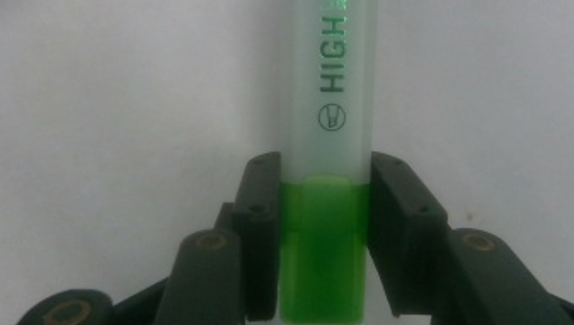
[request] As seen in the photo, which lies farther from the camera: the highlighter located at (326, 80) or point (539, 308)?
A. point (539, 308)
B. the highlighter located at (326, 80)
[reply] B
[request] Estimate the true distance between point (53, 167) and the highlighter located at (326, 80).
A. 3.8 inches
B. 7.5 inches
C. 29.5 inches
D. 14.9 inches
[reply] A
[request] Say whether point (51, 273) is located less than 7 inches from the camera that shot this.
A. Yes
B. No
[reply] A
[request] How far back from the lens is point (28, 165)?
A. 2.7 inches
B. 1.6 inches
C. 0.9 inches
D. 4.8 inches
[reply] D
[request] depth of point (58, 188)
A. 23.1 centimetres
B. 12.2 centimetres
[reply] B
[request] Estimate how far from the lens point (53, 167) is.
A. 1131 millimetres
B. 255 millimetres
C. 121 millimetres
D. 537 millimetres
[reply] C
